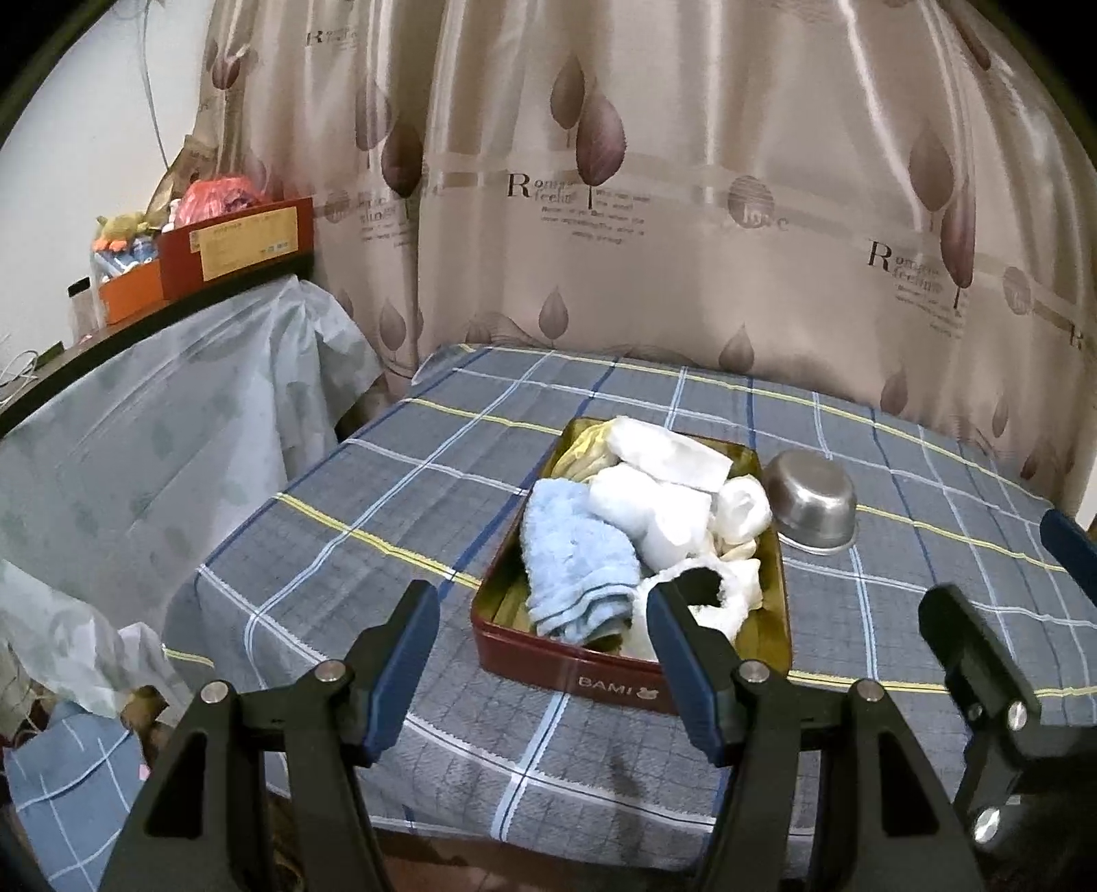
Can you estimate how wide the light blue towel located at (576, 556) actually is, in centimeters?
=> 6.8
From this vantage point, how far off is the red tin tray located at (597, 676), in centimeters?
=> 20.0
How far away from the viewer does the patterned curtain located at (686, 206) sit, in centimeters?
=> 44.4
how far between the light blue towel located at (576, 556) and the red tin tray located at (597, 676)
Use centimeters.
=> 7.2
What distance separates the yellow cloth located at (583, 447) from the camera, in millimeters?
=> 315
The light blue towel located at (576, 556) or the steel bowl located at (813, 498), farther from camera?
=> steel bowl
